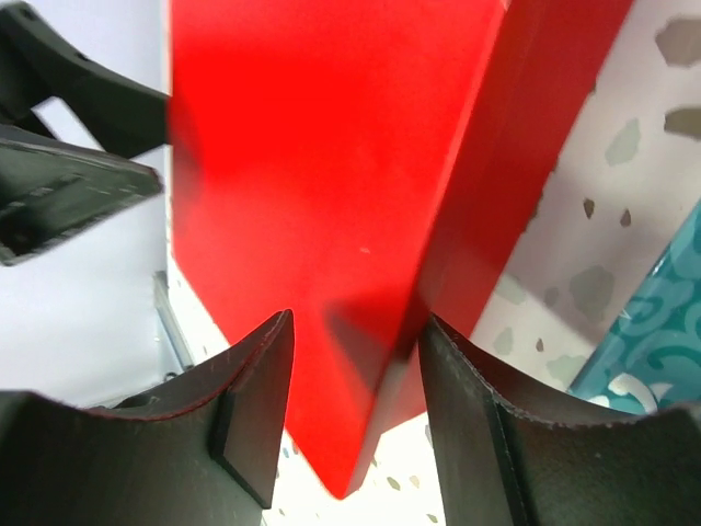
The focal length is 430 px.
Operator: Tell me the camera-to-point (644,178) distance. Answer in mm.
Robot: about 126 millimeters
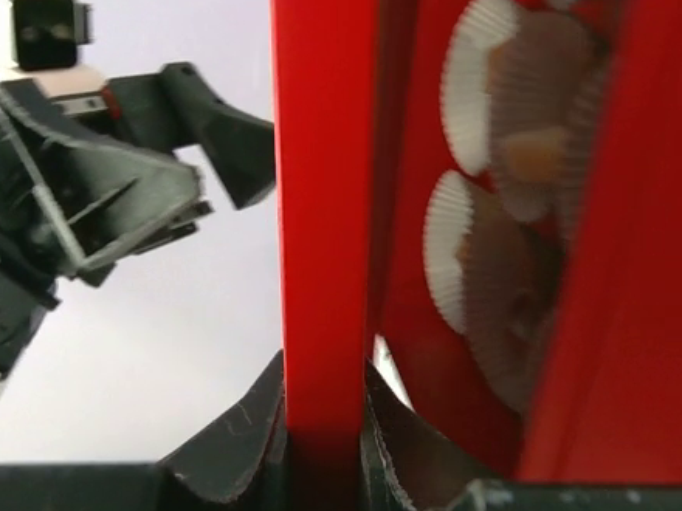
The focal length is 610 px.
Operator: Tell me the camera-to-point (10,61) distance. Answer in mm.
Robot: about 335 millimeters
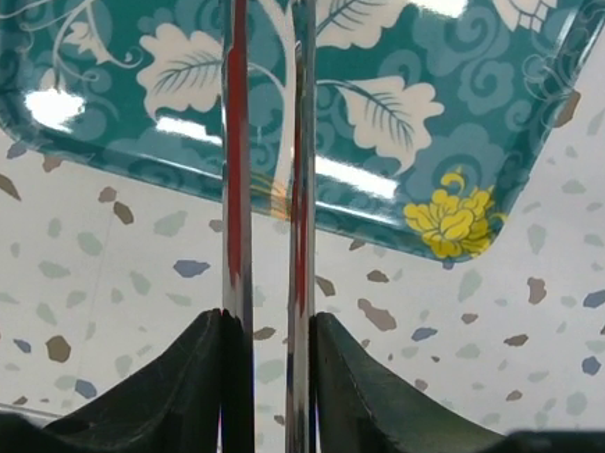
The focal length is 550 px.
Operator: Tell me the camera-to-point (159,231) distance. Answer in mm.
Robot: about 297 millimeters
